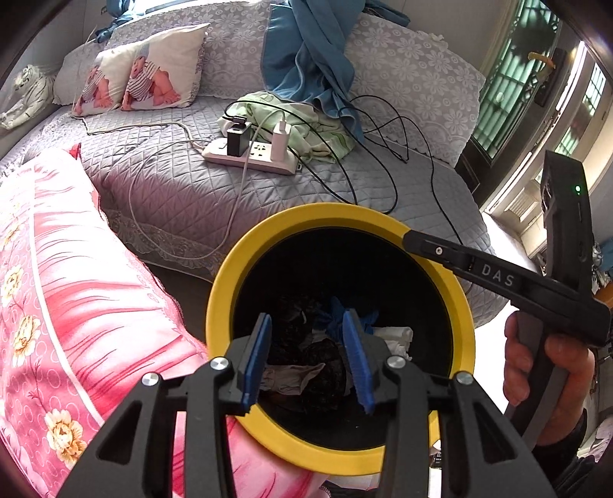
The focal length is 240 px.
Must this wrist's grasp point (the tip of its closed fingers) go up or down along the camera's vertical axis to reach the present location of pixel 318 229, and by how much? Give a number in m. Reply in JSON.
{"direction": "up", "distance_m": 0.069}

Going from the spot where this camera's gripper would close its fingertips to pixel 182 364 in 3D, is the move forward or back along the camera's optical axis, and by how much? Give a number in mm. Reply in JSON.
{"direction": "forward", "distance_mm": 30}

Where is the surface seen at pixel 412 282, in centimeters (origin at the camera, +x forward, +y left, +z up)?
(27.9, -13.5, -2.8)

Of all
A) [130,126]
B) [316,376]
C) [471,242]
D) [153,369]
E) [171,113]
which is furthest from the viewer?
[171,113]

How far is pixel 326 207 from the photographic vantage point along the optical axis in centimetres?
25.6

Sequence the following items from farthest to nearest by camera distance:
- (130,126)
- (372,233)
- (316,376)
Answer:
1. (130,126)
2. (316,376)
3. (372,233)

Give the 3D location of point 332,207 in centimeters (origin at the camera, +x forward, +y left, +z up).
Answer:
(25.8, -2.9, 5.9)

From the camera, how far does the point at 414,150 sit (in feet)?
2.375

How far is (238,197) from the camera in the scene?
38.2 cm

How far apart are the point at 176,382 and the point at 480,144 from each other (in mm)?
1290

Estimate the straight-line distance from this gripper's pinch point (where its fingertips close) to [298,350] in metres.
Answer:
0.234

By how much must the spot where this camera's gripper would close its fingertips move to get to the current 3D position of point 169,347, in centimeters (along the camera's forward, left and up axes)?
(3.6, 11.7, -4.0)

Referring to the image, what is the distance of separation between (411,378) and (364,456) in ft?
0.404

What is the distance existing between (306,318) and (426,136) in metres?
0.771

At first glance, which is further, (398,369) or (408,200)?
(408,200)

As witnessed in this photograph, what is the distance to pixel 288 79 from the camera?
0.547 meters

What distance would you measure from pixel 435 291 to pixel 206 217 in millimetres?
390

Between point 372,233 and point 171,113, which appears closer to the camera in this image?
point 372,233

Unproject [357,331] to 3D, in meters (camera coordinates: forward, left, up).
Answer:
(0.104, -0.024, -0.033)

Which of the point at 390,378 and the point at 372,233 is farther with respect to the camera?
the point at 372,233

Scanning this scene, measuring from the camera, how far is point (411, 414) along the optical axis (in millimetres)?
53

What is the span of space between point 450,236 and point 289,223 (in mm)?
392

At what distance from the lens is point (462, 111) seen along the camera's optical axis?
0.585 metres

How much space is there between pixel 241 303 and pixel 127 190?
0.437m

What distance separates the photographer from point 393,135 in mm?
717

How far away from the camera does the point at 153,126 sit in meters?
0.518

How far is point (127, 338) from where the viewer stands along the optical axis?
135mm
